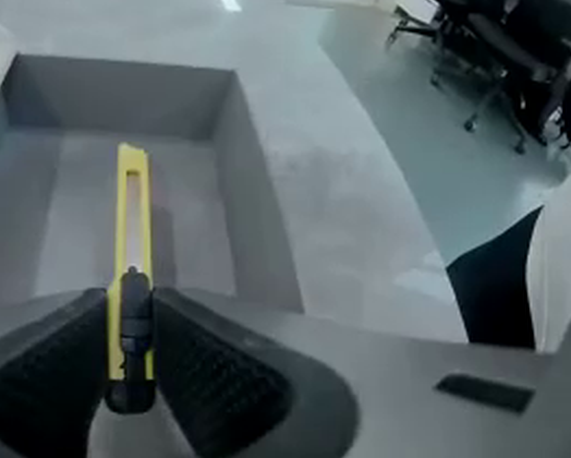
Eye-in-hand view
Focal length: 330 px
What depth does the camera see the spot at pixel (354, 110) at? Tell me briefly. The spot at pixel (354, 110) sits 27.7 cm from the camera.
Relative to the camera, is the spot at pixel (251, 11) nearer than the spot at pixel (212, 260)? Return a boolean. false
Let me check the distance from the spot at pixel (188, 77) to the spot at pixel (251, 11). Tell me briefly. The distance from the spot at pixel (188, 77) to the spot at pixel (251, 11) is 23.0 cm.
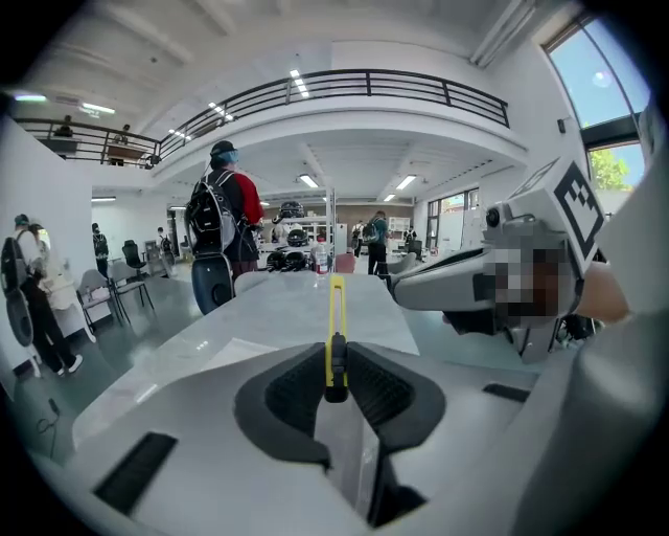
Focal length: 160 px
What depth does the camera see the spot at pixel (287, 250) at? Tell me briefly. The spot at pixel (287, 250) sits 223.1 cm from the camera.
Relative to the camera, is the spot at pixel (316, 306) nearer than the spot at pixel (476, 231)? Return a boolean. true
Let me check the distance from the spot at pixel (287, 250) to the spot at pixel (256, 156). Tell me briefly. The distance from the spot at pixel (287, 250) to the spot at pixel (256, 156) is 220.3 cm.
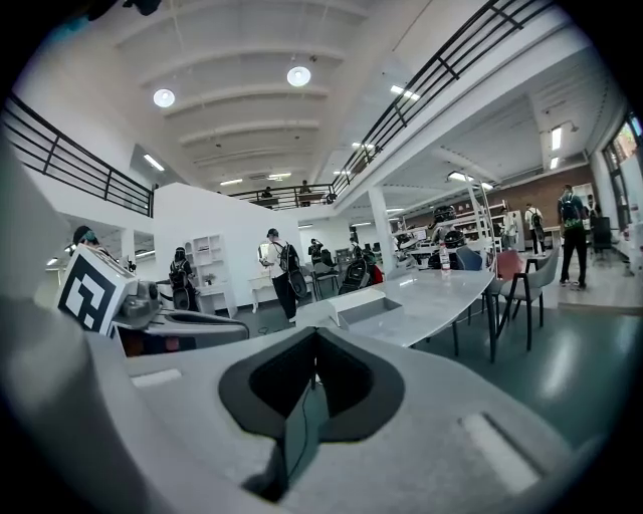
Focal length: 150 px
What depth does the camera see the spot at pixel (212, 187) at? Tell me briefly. The spot at pixel (212, 187) sits 607.0 cm from the camera.
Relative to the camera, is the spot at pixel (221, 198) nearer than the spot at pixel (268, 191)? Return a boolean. true
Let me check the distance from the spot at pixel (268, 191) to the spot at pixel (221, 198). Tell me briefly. The distance from the spot at pixel (268, 191) to the spot at pixel (221, 198) is 207.3 cm.
